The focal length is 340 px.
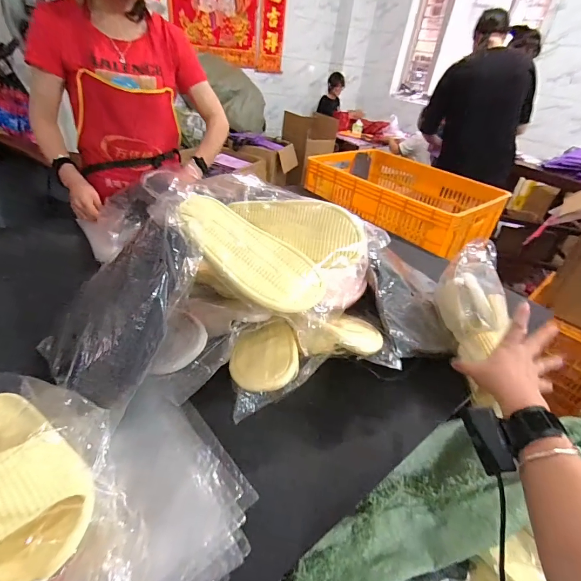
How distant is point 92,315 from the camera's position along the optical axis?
19.48 inches

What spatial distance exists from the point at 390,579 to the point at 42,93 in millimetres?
1260

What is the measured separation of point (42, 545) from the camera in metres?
0.334

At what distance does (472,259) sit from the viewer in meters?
0.641

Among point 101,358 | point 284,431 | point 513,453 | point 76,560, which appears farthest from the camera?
point 284,431

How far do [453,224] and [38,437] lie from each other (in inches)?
42.42

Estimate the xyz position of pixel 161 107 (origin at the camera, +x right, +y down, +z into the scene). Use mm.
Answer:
(-354, -501, 936)

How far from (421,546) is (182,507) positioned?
48.1 cm

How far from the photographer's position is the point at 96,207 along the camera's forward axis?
3.003 feet

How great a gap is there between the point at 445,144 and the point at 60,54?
6.321 feet

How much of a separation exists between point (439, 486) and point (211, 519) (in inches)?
19.01

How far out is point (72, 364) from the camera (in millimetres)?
477

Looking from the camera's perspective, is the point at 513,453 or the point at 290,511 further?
the point at 290,511

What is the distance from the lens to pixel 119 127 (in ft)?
3.009

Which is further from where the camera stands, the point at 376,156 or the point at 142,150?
the point at 376,156

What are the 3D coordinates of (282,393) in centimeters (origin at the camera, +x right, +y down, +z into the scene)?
(-1.1, 14.0, 46.3)

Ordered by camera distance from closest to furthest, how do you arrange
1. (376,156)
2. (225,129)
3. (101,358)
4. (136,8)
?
(101,358)
(136,8)
(225,129)
(376,156)

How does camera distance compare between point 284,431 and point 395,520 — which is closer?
point 284,431

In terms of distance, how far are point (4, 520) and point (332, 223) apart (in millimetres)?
516

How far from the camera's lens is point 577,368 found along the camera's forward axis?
144.4cm

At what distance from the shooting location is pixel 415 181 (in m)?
1.540

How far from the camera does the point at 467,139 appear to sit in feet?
6.282

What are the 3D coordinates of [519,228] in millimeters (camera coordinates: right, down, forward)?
(1586, -428, 2365)
